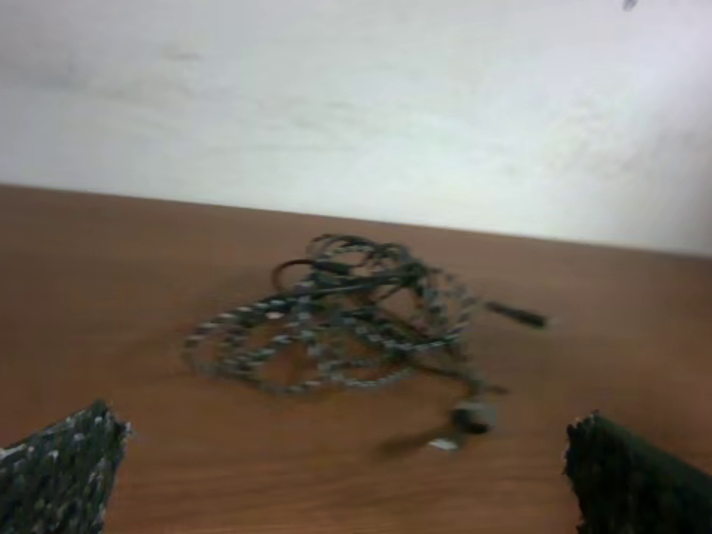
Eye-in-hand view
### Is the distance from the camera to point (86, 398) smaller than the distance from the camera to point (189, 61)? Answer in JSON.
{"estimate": true}

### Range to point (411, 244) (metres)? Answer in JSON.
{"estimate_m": 0.641}

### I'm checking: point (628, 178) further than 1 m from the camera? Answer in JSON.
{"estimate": false}

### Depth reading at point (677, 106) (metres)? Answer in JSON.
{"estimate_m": 0.692}

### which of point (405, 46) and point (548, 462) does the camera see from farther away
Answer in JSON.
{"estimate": "point (405, 46)"}

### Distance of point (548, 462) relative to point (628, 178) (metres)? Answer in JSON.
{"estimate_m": 0.552}

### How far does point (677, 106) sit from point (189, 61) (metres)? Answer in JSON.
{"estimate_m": 0.669}

